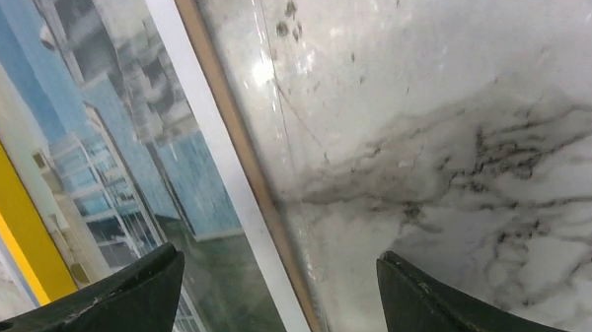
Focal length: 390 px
The horizontal offset in the image from the tool tip to the yellow bar near (x=0, y=191) is 184 millimeters left.
In the gripper's forward direction, the gap from the tips to the brown backing near (x=186, y=5) measures 70 millimeters.
With respect to the fingers, the brown backing near (x=186, y=5) is located on the left.
Depth-wise, along the approach, the yellow bar near (x=0, y=191) lies in front of the fingers by 88 millimeters.
